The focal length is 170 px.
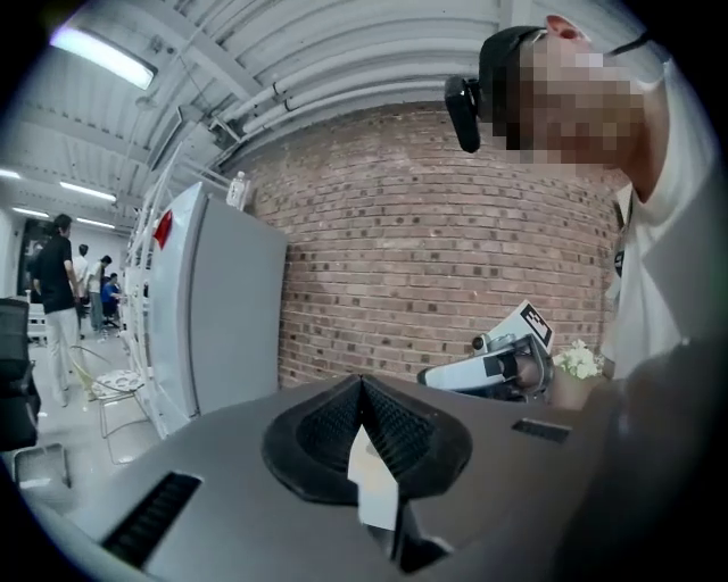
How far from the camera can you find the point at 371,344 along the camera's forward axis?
2.683ft

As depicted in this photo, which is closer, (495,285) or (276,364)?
(495,285)

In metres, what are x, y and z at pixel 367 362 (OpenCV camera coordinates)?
(0.028, 0.356, 0.816)

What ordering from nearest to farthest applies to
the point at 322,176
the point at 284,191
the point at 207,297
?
1. the point at 207,297
2. the point at 322,176
3. the point at 284,191

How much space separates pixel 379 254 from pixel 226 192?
49.87 inches

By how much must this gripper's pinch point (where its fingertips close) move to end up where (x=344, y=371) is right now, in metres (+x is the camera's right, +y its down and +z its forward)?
(-0.104, 0.370, 0.740)

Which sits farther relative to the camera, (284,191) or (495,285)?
(284,191)

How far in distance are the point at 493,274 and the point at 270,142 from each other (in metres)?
2.060

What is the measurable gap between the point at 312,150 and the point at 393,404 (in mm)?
1494

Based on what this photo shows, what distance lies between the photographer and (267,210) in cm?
109.6

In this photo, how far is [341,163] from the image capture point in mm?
936

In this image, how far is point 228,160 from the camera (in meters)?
1.369

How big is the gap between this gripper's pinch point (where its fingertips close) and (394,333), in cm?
71.0

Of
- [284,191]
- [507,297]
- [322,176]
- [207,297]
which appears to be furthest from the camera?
[284,191]

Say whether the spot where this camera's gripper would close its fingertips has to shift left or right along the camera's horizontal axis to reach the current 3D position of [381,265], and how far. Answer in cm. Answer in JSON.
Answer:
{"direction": "right", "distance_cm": 8.6}

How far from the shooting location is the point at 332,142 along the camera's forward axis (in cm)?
97.6

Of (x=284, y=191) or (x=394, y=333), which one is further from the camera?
(x=284, y=191)

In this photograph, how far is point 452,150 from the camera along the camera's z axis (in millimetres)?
740

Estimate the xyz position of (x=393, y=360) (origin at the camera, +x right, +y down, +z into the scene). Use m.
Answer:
(0.147, 0.337, 0.782)

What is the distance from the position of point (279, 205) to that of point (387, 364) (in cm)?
122.5

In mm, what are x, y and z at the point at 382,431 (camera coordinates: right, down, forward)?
(12, 81, 82)

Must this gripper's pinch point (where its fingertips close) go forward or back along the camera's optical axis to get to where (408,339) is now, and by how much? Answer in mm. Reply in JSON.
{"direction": "forward", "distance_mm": 657}

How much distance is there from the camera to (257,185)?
117.0 cm

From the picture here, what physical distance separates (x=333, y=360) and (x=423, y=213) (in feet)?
2.924

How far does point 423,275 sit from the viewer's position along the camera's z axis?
2.506 ft

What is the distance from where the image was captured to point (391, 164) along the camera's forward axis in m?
0.838

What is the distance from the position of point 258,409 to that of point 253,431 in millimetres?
18
